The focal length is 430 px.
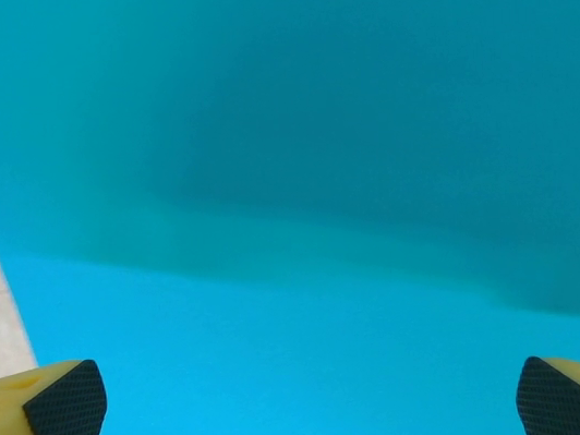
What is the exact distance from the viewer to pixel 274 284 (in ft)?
0.386

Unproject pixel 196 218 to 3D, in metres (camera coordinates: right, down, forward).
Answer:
(-0.025, 0.000, 0.115)

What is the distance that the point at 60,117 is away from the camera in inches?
4.45

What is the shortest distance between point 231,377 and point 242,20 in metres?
0.099

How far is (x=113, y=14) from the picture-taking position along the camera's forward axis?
0.103 meters

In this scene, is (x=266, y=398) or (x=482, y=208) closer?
(x=482, y=208)

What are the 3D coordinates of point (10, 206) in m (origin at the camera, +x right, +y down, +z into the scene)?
(-0.079, -0.003, 0.123)

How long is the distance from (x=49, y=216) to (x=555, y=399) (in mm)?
130

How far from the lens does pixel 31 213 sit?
0.402ft

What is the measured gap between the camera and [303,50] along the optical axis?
0.099 metres

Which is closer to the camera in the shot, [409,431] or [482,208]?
[482,208]

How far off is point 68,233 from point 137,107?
1.69 inches

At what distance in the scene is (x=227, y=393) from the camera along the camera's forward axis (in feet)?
0.428

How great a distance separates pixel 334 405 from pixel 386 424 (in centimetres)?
1.7

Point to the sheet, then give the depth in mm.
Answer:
(319, 229), 111 mm

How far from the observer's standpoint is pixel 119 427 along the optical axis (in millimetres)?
141

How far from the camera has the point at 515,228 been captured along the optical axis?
0.103 meters
